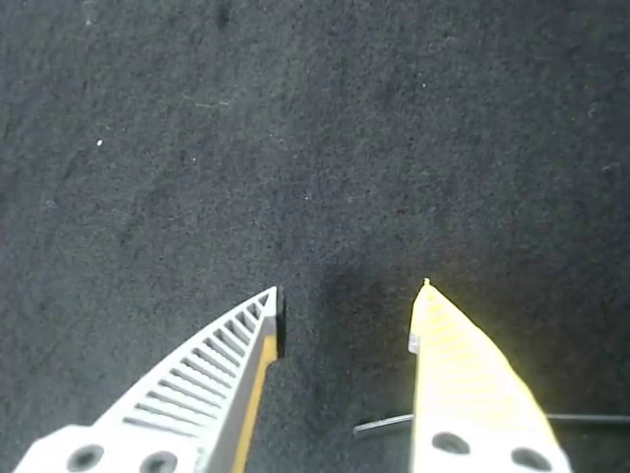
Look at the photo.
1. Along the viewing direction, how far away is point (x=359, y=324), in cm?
13.7 cm.
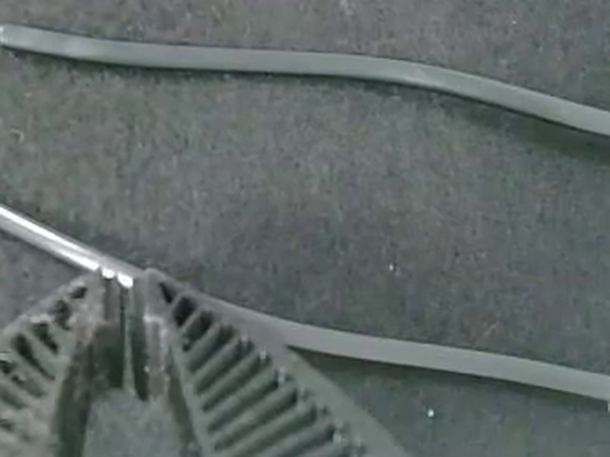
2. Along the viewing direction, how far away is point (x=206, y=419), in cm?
9.9 cm.
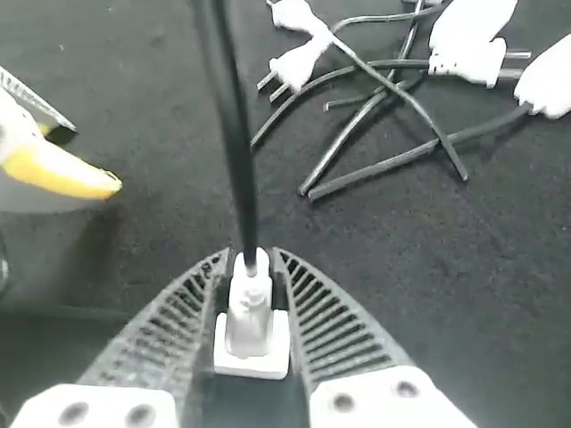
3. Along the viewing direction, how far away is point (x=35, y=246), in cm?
19.4 cm.
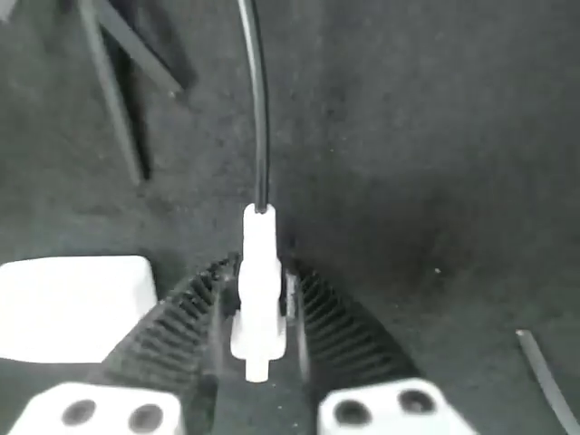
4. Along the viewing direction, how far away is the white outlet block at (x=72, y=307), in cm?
14.0 cm.
